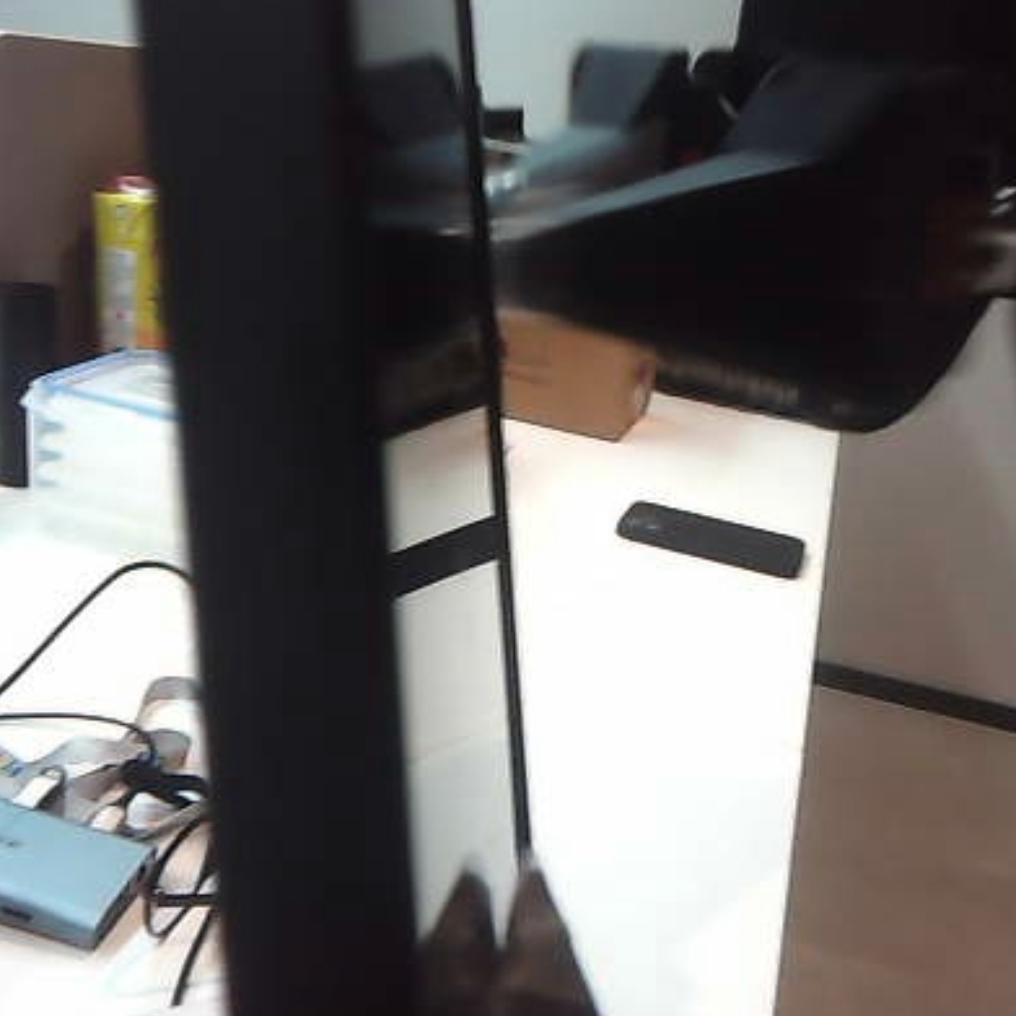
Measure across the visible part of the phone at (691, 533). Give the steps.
Real size: about 16.6 cm
Opposite edges: (622, 516), (803, 562)
Size in the image = sqrt((803 - 622)^2 + (562 - 516)^2) = 187 px
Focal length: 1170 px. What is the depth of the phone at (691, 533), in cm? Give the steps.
Distance = focal length * real size / size in the image = 1170 * 16.6 / 187 = 103.9 cm
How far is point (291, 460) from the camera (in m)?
0.10
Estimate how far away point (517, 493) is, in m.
1.12
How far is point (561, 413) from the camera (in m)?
1.33
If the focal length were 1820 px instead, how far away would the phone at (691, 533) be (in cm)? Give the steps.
Distance = focal length * real size / size in the image = 1820 * 16.6 / 187 = 161.6 cm
